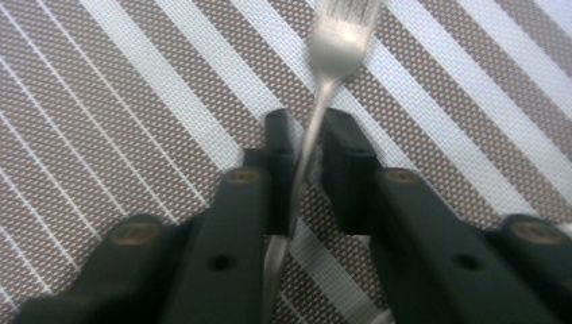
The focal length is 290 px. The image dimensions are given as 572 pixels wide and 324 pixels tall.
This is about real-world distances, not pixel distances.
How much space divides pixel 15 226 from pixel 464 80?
0.590 ft

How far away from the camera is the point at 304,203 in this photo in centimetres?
10.9

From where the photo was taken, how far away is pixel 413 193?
0.070 meters

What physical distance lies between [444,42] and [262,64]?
0.072 m

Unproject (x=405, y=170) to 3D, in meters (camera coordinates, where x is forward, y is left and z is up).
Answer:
(0.079, -0.032, -0.002)

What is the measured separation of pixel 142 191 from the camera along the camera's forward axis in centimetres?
11.0

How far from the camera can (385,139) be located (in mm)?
111

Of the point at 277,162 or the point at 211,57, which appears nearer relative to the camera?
the point at 277,162

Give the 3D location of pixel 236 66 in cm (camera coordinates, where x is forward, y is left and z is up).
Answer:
(11.4, 1.9, 3.7)

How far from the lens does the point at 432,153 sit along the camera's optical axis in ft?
0.363

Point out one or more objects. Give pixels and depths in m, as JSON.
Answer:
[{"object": "silver fork", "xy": [337, 41], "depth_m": 0.111}]

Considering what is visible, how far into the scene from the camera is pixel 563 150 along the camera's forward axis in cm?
11.0

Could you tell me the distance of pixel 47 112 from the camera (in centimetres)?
11.3

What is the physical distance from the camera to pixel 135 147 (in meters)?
0.112

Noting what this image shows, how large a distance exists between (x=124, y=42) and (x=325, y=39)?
79 mm

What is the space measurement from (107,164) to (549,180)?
0.552 feet

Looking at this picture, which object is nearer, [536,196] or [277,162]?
[277,162]
